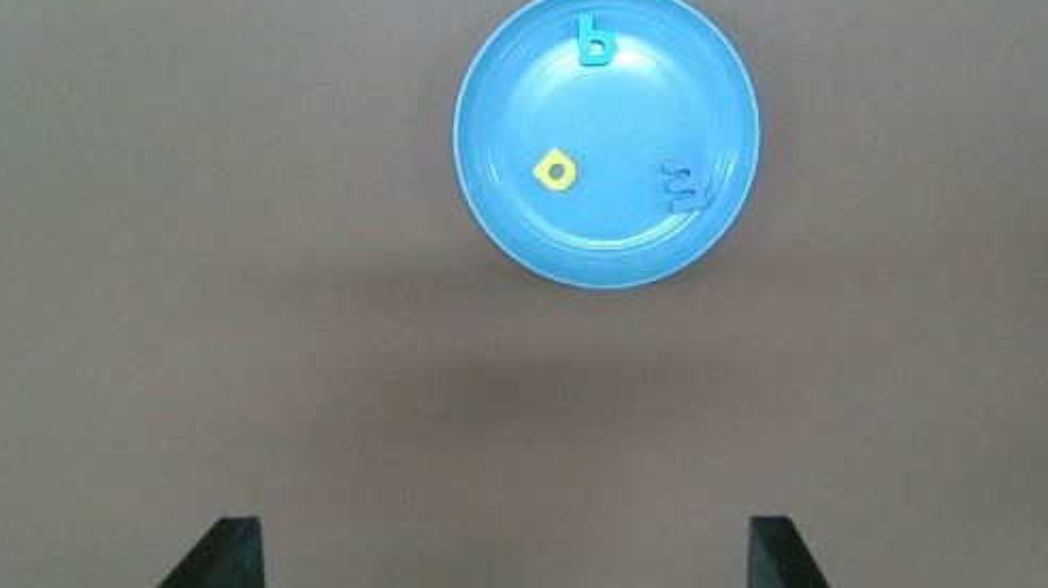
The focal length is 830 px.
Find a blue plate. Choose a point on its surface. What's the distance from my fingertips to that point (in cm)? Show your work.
Where the fingertips would meet: pixel (508, 536), depth ≈ 16.4 cm
Blue plate: pixel (608, 248), depth ≈ 55.6 cm
Ahead = object depth - fingertip depth = 55.6 - 16.4 = 39.2 cm
Right of the fingertips ≈ 4.2 cm
Down from the fingertips ≈ -4.7 cm
Straight-line distance = √(ahead² + right² + down²) = √(39.2² + 4.2² + (-4.7)²) = 39.7 cm
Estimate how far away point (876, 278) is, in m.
0.57
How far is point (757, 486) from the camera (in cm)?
59.8
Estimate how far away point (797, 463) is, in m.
0.59
